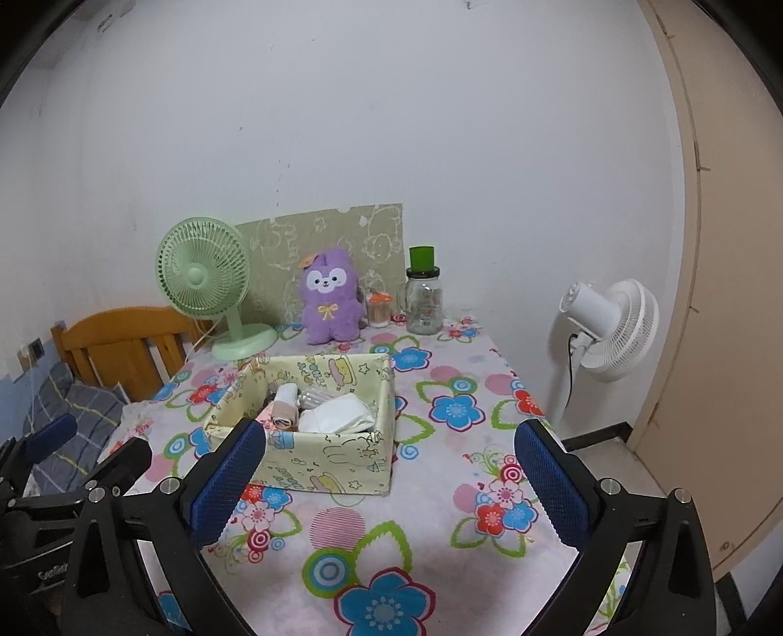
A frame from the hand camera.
**From the camera's view, which way should the white fan @ (618, 323) be slid if it is meant to get closer to the purple plush toy @ (333, 312) sideways: right or left?
a) left
b) right**
a)

**Suppose someone exchanges the positions of the white fan @ (618, 323) and the purple plush toy @ (333, 312); where would the purple plush toy @ (333, 312) sit relative to the white fan @ (618, 323) in the photo, left or right?
a) left
b) right**
b)

**To put the green desk fan @ (202, 263) at the image centre by sliding the object itself, should it move left or right?
a) left
b) right**
b)

